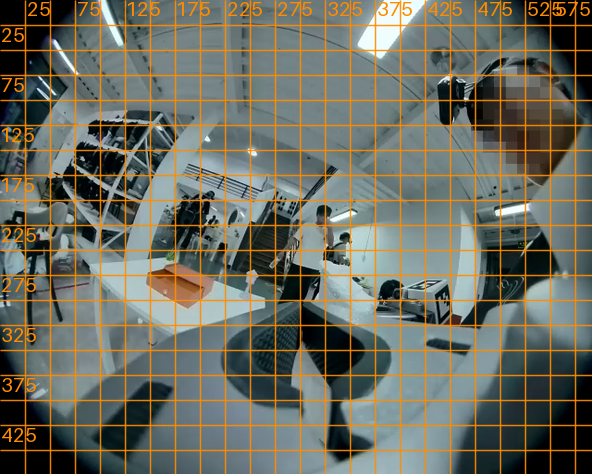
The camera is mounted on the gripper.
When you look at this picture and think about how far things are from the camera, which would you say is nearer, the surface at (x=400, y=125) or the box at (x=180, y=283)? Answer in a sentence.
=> The box at (x=180, y=283) is closer to the camera.
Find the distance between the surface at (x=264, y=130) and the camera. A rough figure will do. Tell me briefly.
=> About 1.7 m from the camera.
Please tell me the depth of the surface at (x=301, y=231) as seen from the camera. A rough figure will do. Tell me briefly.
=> Close to 1.7 m.
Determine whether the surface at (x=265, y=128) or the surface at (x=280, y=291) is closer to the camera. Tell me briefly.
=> Looks like the surface at (x=265, y=128).
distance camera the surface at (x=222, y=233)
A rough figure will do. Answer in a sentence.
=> It's about 3.1 m away.
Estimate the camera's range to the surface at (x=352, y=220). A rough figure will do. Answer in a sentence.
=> I'd estimate 3.9 m.
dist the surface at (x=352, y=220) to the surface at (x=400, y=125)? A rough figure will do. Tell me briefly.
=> Somewhere around 2.9 m.
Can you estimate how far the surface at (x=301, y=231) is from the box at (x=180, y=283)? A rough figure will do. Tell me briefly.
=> About 1.3 m, straight-line.
